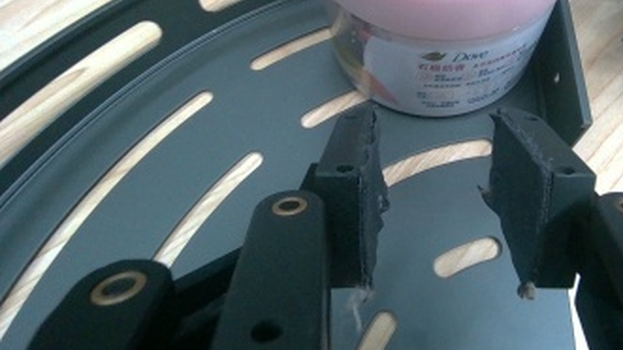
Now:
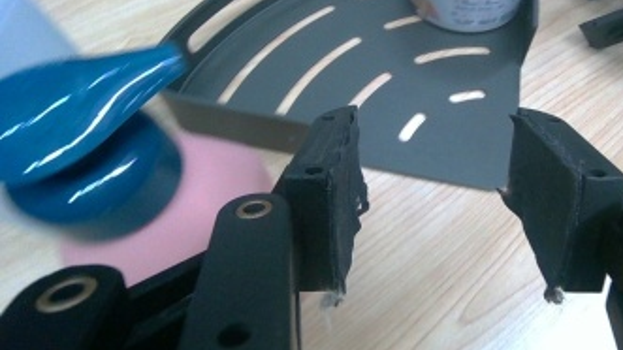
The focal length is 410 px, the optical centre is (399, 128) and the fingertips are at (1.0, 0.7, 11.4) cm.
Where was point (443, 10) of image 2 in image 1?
[401, 90]
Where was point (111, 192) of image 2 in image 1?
out of view
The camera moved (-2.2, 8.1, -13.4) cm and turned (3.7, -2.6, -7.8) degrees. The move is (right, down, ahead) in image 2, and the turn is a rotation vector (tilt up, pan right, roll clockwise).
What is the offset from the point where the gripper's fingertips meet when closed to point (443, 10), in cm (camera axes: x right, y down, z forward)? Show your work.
Match in image 1: (401, 90)
Lens distortion: small
Without the rotation = (401, 90) rotated by (-3.7, 2.6, 7.8) degrees = (423, 118)
Disparity in y = 118 - 10 = 108 px
Pixels from centre = 118 - 128 = -10 px
Depth = (focal length * move down - pixels from centre * move ahead) / disparity = (410 * 8.1 - (-10) * (-13.4)) / 108 = (3321 - 134) / 108 = 3187 / 108 = 29.5 cm
Right of the camera = (x - centre x) * depth / focal length = (443 - 399) * 29.5 / 410 = 3.2 cm
Down from the camera = (y - centre y) * depth / focal length = (10 - 128) * 29.5 / 410 = -8.5 cm
Offset = (right, down, depth) - fingertips = (3.2, -8.5, 29.5) - (1.0, 0.7, 11.4) = (2.2, -9.2, 18.1) cm
Between the fingers? no
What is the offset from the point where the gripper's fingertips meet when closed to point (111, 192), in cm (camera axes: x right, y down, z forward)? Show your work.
Match in image 1: out of view, so can't triangulate
Depth ≈ 11.0 cm
Right of the camera = (x - centre x) * depth / focal length = (111 - 399) * 11.0 / 410 = -7.7 cm
Down from the camera = (y - centre y) * depth / focal length = (192 - 128) * 11.0 / 410 = 1.7 cm
Offset = (right, down, depth) - fingertips = (-7.7, 1.7, 11.0) - (1.0, 0.7, 11.4) = (-8.7, 1.0, -0.4) cm
Between the fingers? no
